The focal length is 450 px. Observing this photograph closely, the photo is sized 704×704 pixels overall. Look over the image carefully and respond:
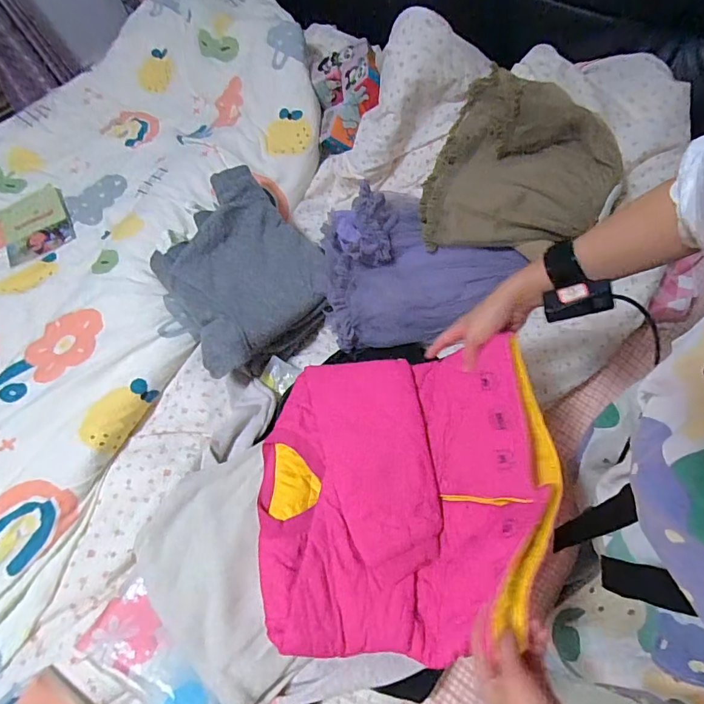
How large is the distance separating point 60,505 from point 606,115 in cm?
114.3

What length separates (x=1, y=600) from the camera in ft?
2.284

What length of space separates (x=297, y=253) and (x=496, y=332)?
17.86 inches

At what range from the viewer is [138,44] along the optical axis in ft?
4.044

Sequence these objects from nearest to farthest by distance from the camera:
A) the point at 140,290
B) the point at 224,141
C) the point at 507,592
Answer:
the point at 507,592 < the point at 140,290 < the point at 224,141

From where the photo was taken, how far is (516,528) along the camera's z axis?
1.546 ft

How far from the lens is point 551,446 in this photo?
0.509m

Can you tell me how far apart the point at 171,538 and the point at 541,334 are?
0.645m

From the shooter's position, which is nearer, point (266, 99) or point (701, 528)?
point (701, 528)

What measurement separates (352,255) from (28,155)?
3.111ft

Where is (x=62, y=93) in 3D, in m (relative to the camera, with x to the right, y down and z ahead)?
(-0.765, -0.701, 1.254)

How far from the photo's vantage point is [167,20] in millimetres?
1197

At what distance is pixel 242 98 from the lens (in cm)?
105.0

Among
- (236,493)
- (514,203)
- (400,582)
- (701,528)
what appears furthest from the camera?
(514,203)

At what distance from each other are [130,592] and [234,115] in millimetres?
998

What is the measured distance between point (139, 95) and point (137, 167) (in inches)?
9.61

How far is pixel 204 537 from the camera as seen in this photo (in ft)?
2.060

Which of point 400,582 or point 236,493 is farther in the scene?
point 236,493

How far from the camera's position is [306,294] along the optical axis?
809 millimetres

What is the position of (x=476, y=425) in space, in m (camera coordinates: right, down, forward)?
(0.161, 0.091, 0.556)

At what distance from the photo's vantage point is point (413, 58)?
836 millimetres

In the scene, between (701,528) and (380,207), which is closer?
(701,528)

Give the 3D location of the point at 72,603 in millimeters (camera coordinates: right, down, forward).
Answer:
(-388, 352, 700)
